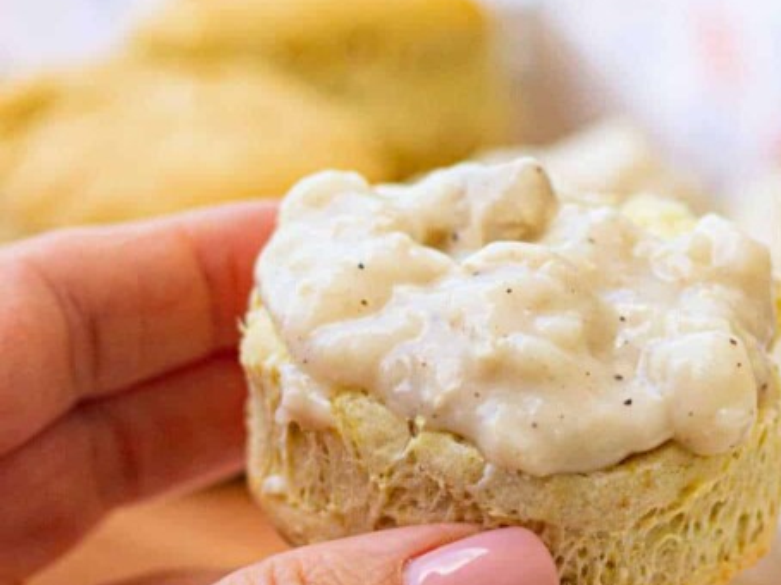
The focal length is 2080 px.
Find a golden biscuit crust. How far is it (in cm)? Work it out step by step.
Location: (578, 517)
Edge pixels: (248, 444), (769, 537)
Apparent size = √((769 - 248)² + (537 - 444)²) = 529 px
Real size ≈ 5.0 cm
Distance from the camera = focal length · real size / apparent size = 2080 · 5.0 / 529 = 19.7 cm
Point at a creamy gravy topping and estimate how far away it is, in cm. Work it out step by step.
Location: (522, 314)
Edge pixels: (258, 272), (764, 355)
Apparent size = √((764 - 258)² + (355 - 272)²) = 513 px
Real size ≈ 4.8 cm
Distance from the camera = focal length · real size / apparent size = 2080 · 4.8 / 513 = 19.5 cm
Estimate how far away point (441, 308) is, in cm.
19.3
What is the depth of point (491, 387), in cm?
18.8
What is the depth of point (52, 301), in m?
0.243
